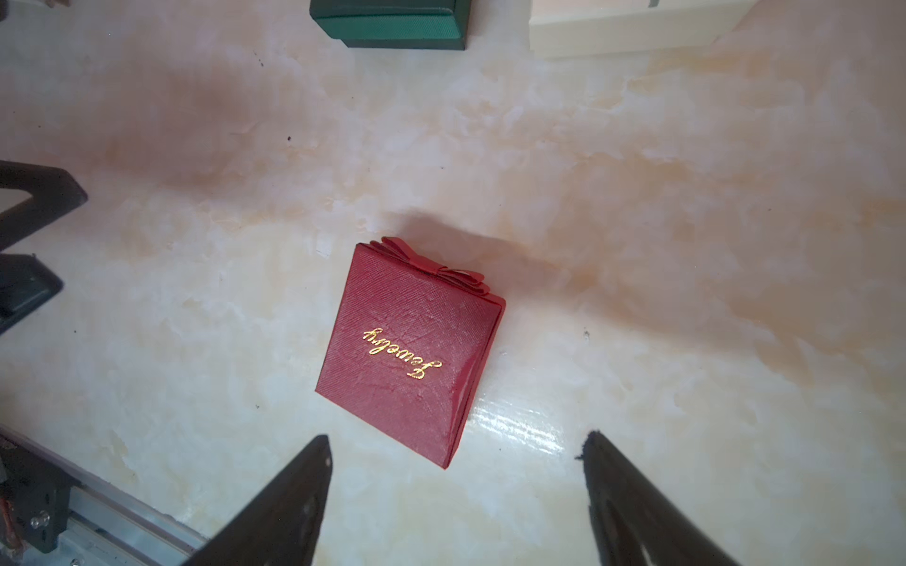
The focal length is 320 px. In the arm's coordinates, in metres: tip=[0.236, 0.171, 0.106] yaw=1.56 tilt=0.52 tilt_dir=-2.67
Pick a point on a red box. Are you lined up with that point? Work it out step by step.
Red box: pixel (420, 315)
Spot straight below the gripper: (497, 364)
Error right in the picture ≈ -0.032 m
Error up in the picture ≈ 0.032 m
Picture right, in the arm's axes = (cos(yaw), sin(yaw)) = (cos(1.56), sin(1.56)) = (0.011, 1.000)
Picture up, in the arm's axes = (-sin(yaw), cos(yaw)) = (-1.000, 0.011)
Move = error right * picture right + error up * picture up = -0.032 * (0.011, 1.000) + 0.032 * (-1.000, 0.011) = (-0.032, -0.032) m
Target = tip + move = (0.236, 0.171) + (-0.032, -0.032) = (0.204, 0.139) m
Distance to move = sqrt((-0.032)^2 + (-0.032)^2) = 0.045 m
Lined up (within 0.02 m)? 0.045 >= 0.02, so no
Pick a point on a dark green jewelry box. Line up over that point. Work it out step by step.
Dark green jewelry box: pixel (398, 24)
Spot straight below the gripper: (497, 364)
Error right in the picture ≈ -0.050 m
Error up in the picture ≈ 0.173 m
Picture right, in the arm's axes = (cos(yaw), sin(yaw)) = (cos(1.56), sin(1.56)) = (0.011, 1.000)
Picture up, in the arm's axes = (-sin(yaw), cos(yaw)) = (-1.000, 0.011)
Move = error right * picture right + error up * picture up = -0.050 * (0.011, 1.000) + 0.173 * (-1.000, 0.011) = (-0.174, -0.048) m
Target = tip + move = (0.236, 0.171) + (-0.174, -0.048) = (0.062, 0.123) m
Distance to move = sqrt((-0.174)^2 + (-0.048)^2) = 0.180 m
Lined up already (within 0.02 m)? 0.180 >= 0.02, so no
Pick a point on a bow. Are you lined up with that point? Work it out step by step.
Bow: pixel (391, 246)
Spot straight below the gripper: (497, 364)
Error right in the picture ≈ -0.052 m
Error up in the picture ≈ 0.063 m
Picture right, in the arm's axes = (cos(yaw), sin(yaw)) = (cos(1.56), sin(1.56)) = (0.011, 1.000)
Picture up, in the arm's axes = (-sin(yaw), cos(yaw)) = (-1.000, 0.011)
Move = error right * picture right + error up * picture up = -0.052 * (0.011, 1.000) + 0.063 * (-1.000, 0.011) = (-0.064, -0.051) m
Target = tip + move = (0.236, 0.171) + (-0.064, -0.051) = (0.172, 0.120) m
Distance to move = sqrt((-0.064)^2 + (-0.051)^2) = 0.082 m
Lined up (within 0.02 m)? 0.082 >= 0.02, so no
